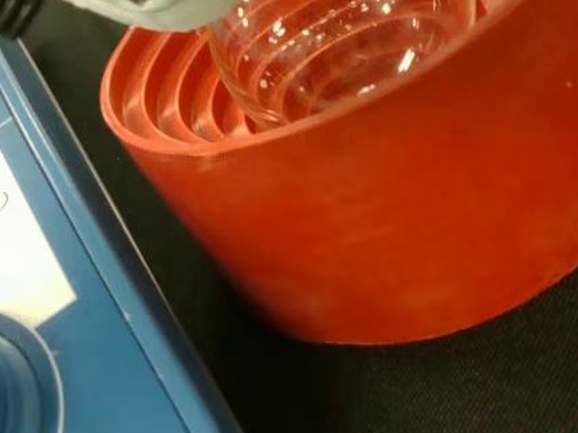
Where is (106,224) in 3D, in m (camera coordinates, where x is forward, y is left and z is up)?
(0.136, 0.031, -0.001)

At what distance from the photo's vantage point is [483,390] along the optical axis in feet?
0.428

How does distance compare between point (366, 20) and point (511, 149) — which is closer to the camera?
point (511, 149)

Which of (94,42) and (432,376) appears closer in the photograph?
(432,376)

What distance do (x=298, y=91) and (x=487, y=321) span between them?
52 mm

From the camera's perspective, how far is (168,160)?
0.130m

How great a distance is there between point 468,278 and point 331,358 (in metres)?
0.030

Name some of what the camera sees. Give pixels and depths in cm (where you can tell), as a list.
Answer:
- clear round-bottom flask (346, 15)
- red ribbed stand (411, 201): 12.3 cm

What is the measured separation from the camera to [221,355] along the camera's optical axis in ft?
0.524

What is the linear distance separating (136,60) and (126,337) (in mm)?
71

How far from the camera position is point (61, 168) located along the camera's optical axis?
0.141 meters

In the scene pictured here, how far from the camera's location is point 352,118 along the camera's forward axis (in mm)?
114

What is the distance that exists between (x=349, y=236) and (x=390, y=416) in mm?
31

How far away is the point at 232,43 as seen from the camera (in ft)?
0.494

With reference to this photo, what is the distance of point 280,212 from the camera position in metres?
0.127

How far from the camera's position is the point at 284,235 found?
0.131 m

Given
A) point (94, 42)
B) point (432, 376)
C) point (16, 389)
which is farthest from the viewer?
point (94, 42)

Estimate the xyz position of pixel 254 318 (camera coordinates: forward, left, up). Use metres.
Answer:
(0.163, 0.007, -0.020)
